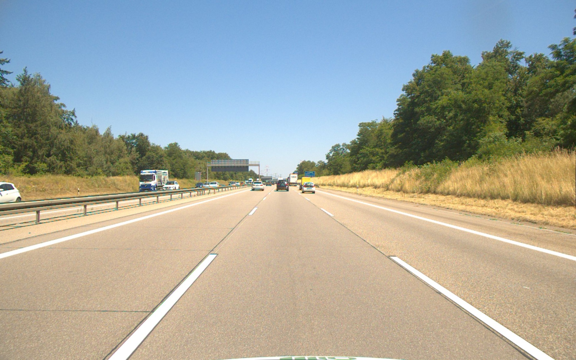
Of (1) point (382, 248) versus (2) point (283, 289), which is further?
(1) point (382, 248)

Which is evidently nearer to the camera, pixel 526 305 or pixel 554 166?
pixel 526 305

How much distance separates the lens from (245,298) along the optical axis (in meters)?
6.25

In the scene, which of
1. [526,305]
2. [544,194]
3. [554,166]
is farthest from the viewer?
[554,166]

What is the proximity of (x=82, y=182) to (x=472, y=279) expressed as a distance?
73260 mm

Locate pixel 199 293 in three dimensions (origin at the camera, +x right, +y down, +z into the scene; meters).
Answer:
(-1.26, 1.50, 6.53)

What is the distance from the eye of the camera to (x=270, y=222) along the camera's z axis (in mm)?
18086

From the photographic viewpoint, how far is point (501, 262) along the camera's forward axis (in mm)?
9377

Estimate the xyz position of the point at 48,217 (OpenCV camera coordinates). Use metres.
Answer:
(-9.84, 1.55, 19.49)

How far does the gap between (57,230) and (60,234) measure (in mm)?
1200

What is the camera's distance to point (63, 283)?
714 centimetres

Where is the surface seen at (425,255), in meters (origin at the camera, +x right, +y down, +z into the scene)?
(2.78, 1.57, 10.13)

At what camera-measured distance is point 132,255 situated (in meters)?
9.67

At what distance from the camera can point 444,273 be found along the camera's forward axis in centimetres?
814

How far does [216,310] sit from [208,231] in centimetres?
886

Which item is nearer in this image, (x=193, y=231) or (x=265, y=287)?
(x=265, y=287)

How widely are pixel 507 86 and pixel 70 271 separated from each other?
77.9 metres

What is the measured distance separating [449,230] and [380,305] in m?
10.6

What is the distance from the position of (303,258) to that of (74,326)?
5.25m

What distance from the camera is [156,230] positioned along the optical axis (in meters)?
14.3

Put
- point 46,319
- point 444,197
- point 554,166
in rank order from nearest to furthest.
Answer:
point 46,319 → point 554,166 → point 444,197

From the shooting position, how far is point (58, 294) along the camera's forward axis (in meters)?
6.34

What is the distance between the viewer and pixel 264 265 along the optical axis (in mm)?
8775
